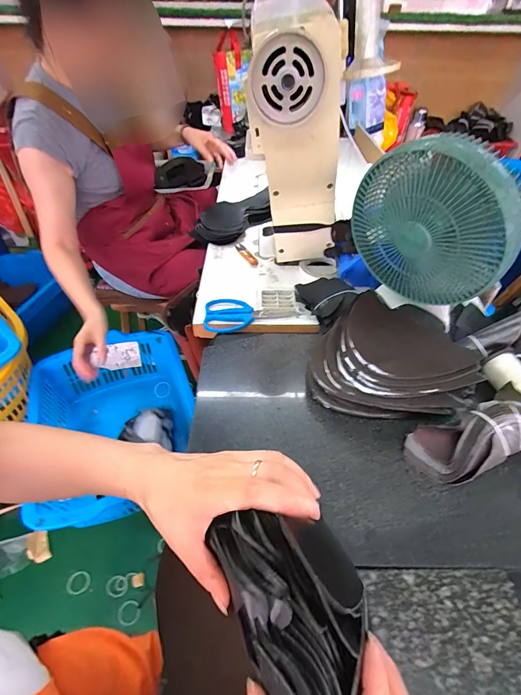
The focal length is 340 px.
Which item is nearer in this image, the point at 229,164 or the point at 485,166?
the point at 485,166

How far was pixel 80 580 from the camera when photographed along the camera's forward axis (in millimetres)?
1030

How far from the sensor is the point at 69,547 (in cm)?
110.1

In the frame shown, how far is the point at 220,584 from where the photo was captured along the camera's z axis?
247 mm

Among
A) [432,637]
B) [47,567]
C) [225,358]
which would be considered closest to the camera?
[432,637]

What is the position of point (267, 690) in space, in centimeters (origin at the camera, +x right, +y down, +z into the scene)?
(0.5, 22.1, 22.1)

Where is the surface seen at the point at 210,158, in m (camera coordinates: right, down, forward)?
(-0.173, -0.659, 1.196)

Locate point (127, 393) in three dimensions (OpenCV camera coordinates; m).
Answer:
(-0.460, 0.160, 1.193)

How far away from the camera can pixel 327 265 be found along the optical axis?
817 millimetres

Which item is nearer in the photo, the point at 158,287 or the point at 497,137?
the point at 158,287

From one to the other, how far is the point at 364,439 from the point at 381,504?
86 mm

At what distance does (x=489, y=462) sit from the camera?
0.419 meters

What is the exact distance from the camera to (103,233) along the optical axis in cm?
109.8

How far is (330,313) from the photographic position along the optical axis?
62.9 cm

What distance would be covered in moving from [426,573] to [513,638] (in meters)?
0.084

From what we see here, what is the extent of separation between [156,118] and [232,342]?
25.46 inches

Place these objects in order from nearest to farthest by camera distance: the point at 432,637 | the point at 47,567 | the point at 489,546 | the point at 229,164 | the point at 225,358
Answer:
the point at 432,637 → the point at 489,546 → the point at 225,358 → the point at 47,567 → the point at 229,164

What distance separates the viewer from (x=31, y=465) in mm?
313

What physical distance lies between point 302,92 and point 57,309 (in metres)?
1.626

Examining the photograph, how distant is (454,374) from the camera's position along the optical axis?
0.458 m

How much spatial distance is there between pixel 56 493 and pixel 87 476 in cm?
5.2

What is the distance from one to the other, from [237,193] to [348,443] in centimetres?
108.8

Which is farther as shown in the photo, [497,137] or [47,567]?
[497,137]
